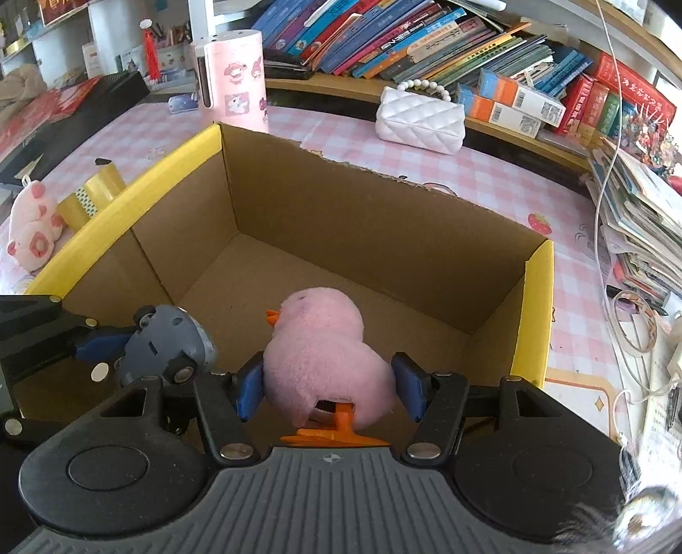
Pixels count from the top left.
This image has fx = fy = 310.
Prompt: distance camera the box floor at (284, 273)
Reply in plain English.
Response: The box floor at (284, 273) appears at a camera distance of 27.4 centimeters.

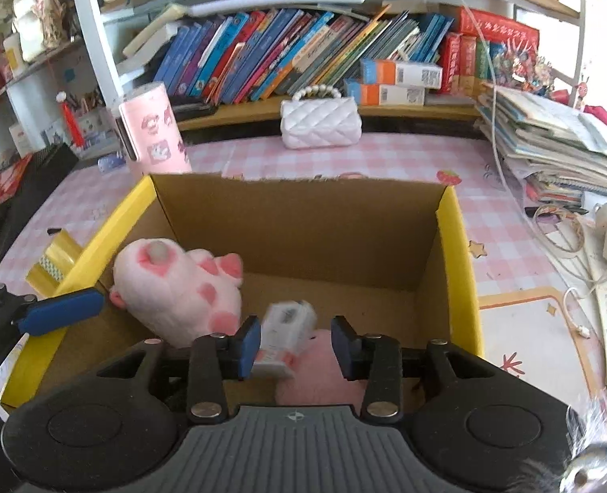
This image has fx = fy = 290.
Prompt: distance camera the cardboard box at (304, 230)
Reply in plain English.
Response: The cardboard box at (304, 230) appears at a camera distance of 23.3 centimeters.

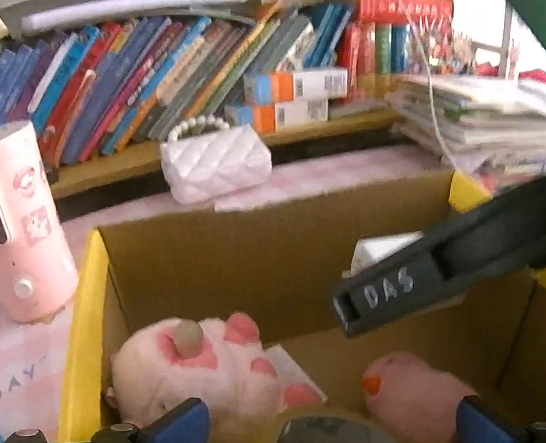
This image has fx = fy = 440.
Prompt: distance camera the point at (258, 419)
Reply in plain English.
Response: The point at (258, 419) appears at a camera distance of 18.5 centimeters.

